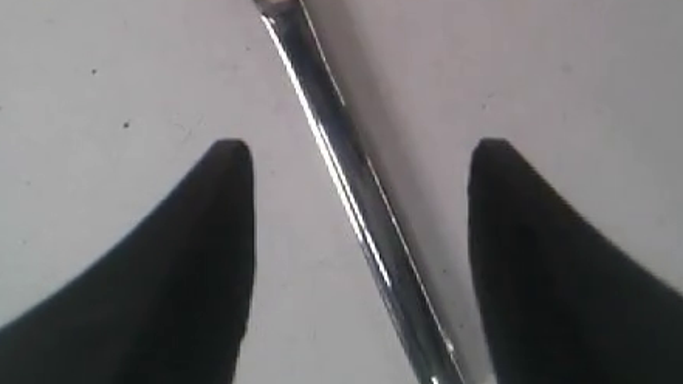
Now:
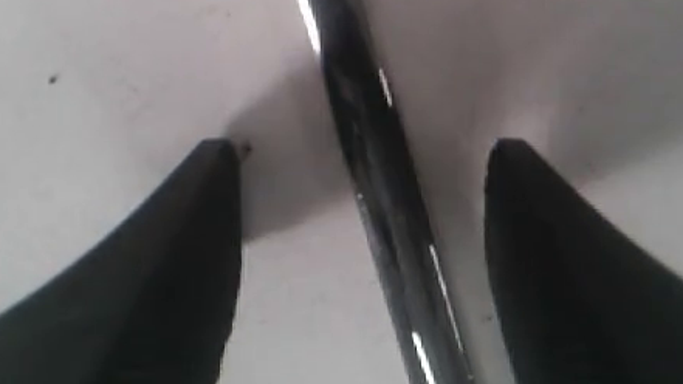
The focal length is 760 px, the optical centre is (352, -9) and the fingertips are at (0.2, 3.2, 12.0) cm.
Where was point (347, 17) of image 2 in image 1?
[316, 65]
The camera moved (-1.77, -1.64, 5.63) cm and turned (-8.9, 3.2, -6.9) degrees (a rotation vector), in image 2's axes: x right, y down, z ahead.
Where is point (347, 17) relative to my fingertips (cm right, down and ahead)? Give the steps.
In image 1: (316, 65)
Lens distortion: small
Without the rotation = (316, 65) rotated by (8.9, -3.2, 6.9) degrees = (272, -60)
Shift in y = -60 - 17 = -77 px
Pixels from centre = -60 - (-9) = -51 px
Depth = (focal length · move down - pixels from centre · move ahead) / shift = (760 · (-1.64) - (-51) · 5.63) / (-77) = (-1246.4 - (-287.13)) / (-77) = -959.27 / (-77) = 12.5 cm
Right of the camera = (x - centre x) · depth / focal length = (347 - 352) · 12.5 / 760 = -0.1 cm
Down from the camera = (y - centre y) · depth / focal length = (17 - (-9)) · 12.5 / 760 = 0.4 cm
Offset = (right, down, depth) - fingertips = (-0.1, 0.4, 12.5) - (0.2, 3.2, 12.0) = (-0.3, -2.8, 0.5) cm
Would the fingertips close on that exact spot? no
